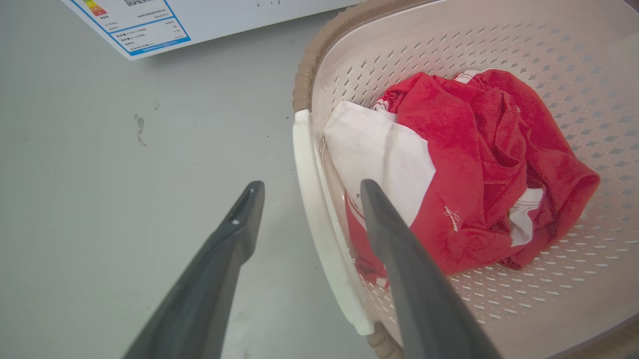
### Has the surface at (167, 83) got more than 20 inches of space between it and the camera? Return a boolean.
False

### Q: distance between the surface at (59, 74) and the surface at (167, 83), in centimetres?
17.1 centimetres.

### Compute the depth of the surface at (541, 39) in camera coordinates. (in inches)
8.6 inches.

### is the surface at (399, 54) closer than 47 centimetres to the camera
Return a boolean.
True

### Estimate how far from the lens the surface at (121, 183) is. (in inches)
11.9 inches.

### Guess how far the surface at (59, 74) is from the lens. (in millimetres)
333 millimetres.

